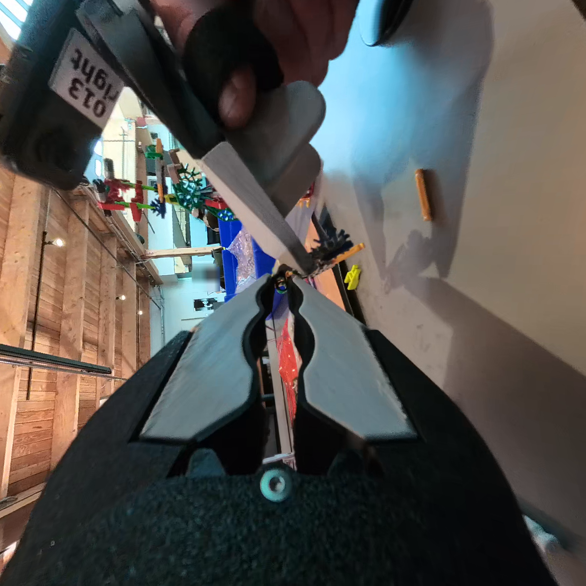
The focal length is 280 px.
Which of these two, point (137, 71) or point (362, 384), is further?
point (137, 71)

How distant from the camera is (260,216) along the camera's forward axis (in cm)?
11.7

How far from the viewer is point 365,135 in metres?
0.188

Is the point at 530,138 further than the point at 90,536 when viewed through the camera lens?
Yes

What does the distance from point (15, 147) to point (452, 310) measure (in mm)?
224

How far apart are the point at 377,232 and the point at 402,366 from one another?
0.389ft

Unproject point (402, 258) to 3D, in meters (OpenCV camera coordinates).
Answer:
(0.061, -0.018, 0.158)

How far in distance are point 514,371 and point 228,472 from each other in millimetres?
102

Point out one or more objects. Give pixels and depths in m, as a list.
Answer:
- orange rod [423, 194]: 0.134 m
- counter [525, 191]: 0.095 m

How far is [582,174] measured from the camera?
0.264ft

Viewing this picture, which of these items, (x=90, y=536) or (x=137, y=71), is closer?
(x=90, y=536)

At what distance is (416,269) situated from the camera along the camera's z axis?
0.484ft

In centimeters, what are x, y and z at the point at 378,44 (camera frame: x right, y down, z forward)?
(4.8, -13.8, 16.5)

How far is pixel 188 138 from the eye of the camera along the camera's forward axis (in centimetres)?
10.9

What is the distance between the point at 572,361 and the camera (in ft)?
0.275

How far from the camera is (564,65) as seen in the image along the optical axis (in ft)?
0.275

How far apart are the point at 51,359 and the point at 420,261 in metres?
4.409

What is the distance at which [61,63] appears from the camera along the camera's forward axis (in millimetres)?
137
